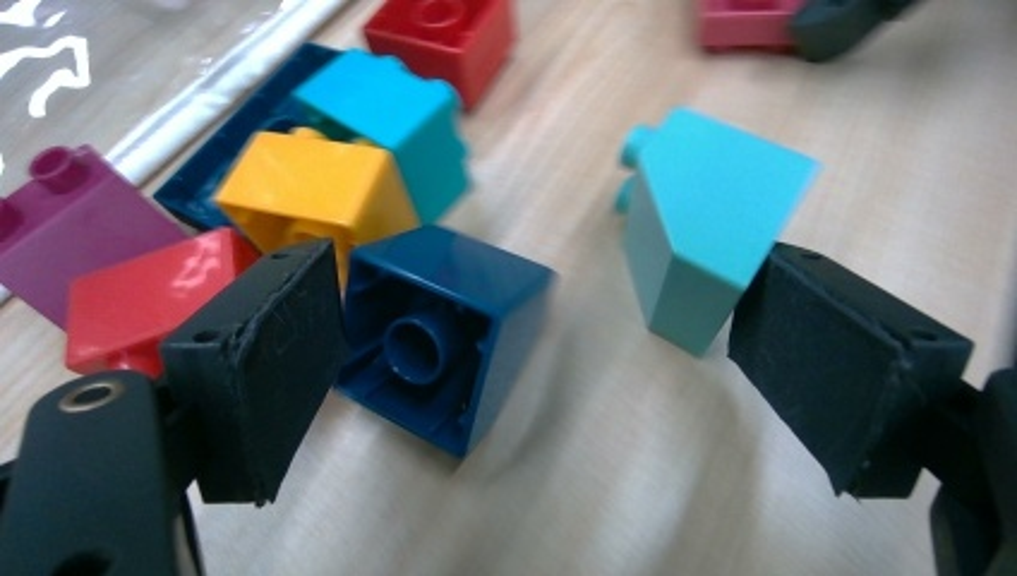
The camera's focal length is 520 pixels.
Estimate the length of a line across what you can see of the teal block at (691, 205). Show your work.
Real size ~ 3.8 cm
Edge pixels: (638, 294), (737, 130)
Size in pixels = sqrt((737 - 638)**2 + (294 - 130)**2) = 192 px
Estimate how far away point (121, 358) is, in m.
0.10
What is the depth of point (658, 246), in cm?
9.6
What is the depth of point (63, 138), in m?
0.16
